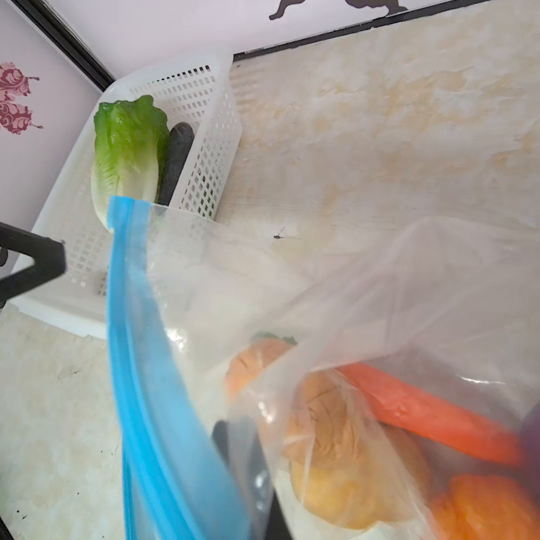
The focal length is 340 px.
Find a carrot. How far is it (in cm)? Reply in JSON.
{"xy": [428, 416], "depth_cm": 23.1}
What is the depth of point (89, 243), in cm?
51.0
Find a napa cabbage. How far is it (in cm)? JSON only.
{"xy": [128, 150], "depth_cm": 44.3}
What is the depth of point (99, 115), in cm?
47.2
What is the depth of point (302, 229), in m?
0.372
